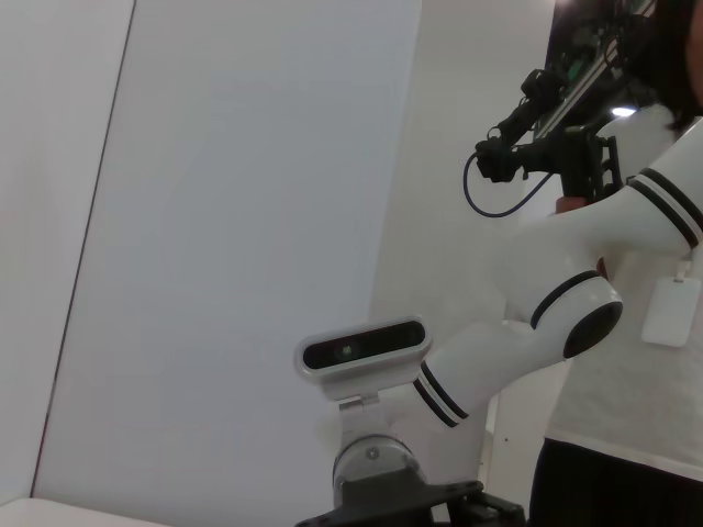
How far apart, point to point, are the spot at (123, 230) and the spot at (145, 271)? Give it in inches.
2.5 in
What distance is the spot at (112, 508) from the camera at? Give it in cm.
86.4 cm
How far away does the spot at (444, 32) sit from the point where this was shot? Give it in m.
1.815 m
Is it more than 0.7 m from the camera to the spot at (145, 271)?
yes
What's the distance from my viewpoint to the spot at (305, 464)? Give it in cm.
88.5 cm
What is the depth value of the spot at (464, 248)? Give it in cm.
169.6 cm
